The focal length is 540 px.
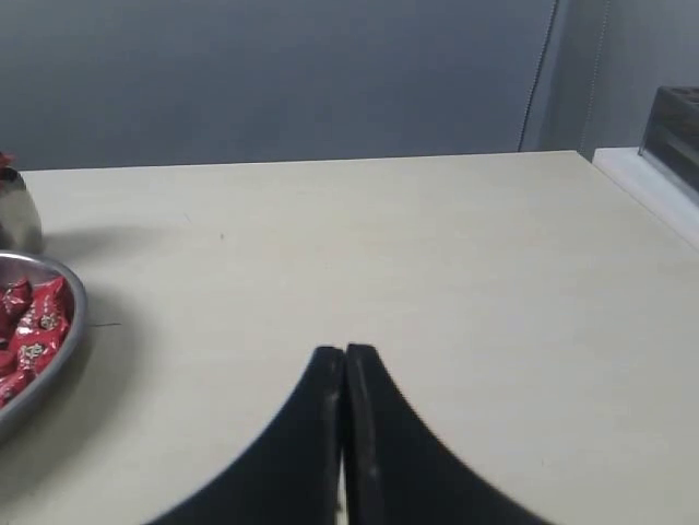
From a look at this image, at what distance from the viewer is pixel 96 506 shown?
0.958ft

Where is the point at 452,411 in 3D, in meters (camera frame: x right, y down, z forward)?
(0.067, 0.111, 0.347)

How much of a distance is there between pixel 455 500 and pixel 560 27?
0.98 meters

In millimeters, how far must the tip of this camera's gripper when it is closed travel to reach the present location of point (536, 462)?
245

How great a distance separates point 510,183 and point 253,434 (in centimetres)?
42.6

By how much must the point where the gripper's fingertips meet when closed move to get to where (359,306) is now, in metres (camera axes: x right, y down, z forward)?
(0.010, 0.023, 0.316)

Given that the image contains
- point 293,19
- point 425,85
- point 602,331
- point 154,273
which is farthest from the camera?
point 425,85

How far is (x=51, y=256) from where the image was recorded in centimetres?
49.7

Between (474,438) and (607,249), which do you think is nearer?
(474,438)

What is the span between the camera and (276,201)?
1.937ft

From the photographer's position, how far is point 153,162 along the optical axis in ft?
3.04

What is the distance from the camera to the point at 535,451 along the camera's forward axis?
1.059 ft

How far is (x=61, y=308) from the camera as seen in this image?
0.40 metres

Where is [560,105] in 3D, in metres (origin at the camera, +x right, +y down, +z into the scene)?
(0.379, -0.237, 0.966)

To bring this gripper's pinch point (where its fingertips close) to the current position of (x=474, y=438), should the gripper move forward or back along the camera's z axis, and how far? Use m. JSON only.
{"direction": "forward", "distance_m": 0.210}

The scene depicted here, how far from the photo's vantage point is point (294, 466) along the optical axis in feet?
0.23

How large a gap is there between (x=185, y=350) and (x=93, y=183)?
0.33m

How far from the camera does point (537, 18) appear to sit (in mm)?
882

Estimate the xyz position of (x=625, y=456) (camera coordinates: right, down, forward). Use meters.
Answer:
(0.163, 0.128, 0.320)

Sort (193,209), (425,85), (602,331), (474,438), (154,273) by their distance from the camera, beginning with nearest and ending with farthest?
(474,438) → (602,331) → (154,273) → (193,209) → (425,85)

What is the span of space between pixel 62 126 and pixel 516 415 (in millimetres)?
829

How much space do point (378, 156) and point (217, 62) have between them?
1.033ft

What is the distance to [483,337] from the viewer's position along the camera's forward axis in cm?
40.6

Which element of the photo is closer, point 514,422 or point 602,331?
point 514,422

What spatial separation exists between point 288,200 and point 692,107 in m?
0.43

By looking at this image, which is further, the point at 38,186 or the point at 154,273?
the point at 38,186

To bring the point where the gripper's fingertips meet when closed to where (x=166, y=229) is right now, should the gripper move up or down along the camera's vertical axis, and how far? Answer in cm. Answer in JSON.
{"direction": "up", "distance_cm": 4.2}
